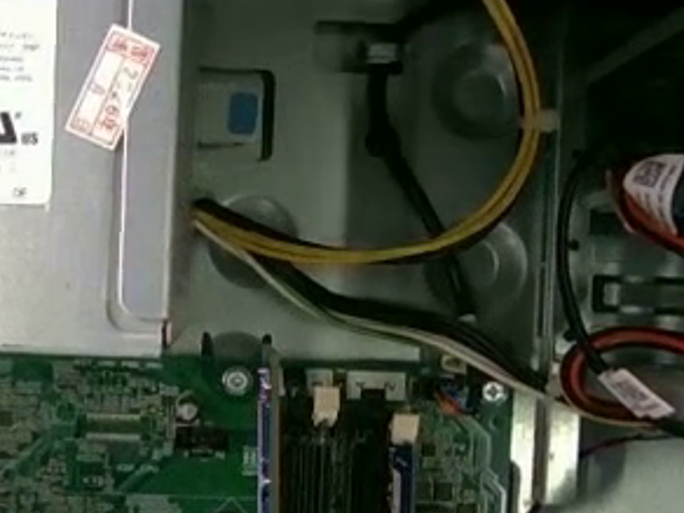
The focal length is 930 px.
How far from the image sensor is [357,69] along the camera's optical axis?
0.279 metres

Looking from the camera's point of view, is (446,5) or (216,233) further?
(446,5)

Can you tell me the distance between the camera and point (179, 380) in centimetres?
25.8

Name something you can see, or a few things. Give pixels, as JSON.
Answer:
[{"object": "blue-edged stick", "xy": [270, 493]}]

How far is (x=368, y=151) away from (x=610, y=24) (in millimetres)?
77

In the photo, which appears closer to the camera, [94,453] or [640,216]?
[640,216]

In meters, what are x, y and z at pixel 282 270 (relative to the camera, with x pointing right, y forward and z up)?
(-0.017, 0.256, -0.004)

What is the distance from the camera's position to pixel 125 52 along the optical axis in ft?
0.390

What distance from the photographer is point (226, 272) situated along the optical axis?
0.270 meters

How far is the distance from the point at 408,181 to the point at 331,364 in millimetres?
58

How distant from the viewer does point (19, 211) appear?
0.381 ft

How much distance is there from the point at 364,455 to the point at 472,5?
13.4 cm

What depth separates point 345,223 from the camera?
0.907 ft

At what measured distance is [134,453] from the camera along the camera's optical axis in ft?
0.836

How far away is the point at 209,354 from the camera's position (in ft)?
0.873

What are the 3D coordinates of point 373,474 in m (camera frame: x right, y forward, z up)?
(0.008, 0.257, -0.060)

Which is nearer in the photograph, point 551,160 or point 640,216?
point 640,216

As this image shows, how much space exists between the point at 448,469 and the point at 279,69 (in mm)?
126
